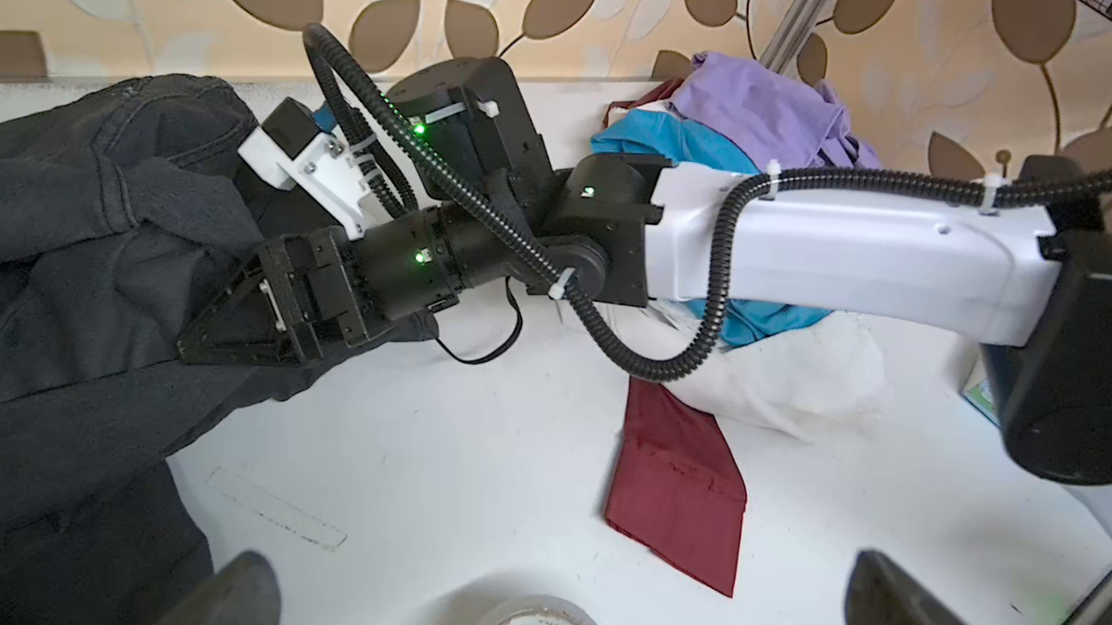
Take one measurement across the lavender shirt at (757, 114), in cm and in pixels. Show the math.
True span: about 24.7 cm
Endpoints: (677, 92), (869, 145)
Span in the image = sqrt((869 - 677)^2 + (145 - 92)^2) = 199 px
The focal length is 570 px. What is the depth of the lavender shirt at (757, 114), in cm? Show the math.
Distance = focal length * true span / span in the image = 570 * 24.7 / 199 = 70.7 cm
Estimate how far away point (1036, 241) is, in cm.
23.6
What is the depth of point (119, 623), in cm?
28.3
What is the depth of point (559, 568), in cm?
37.3
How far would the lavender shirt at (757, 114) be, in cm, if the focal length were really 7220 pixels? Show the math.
Distance = focal length * true span / span in the image = 7220 * 24.7 / 199 = 896.2 cm
